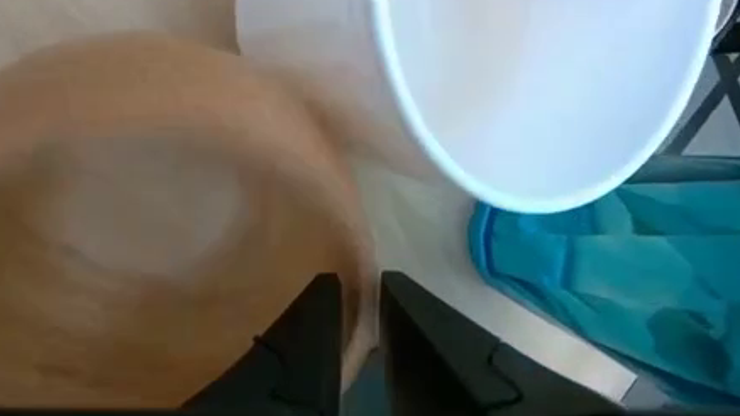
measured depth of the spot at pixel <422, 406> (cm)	7.9
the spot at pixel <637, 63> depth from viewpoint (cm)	13.3
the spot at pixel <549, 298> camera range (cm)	19.9
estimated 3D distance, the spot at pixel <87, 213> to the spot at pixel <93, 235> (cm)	0.6
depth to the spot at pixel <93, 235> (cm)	13.0
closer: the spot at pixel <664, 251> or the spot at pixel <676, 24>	spot at pixel <676, 24>
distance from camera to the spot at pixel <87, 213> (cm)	12.8
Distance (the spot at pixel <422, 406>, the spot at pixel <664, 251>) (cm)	12.1
